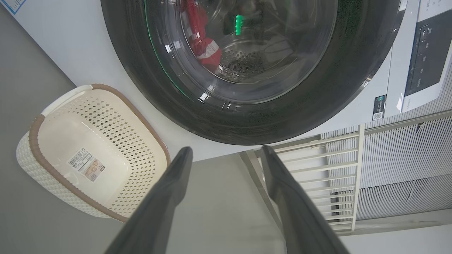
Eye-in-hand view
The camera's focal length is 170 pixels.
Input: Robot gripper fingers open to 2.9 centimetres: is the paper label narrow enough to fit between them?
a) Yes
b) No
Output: b
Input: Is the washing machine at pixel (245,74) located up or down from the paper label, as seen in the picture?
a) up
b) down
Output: a
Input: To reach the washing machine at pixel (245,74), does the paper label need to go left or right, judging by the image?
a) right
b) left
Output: a
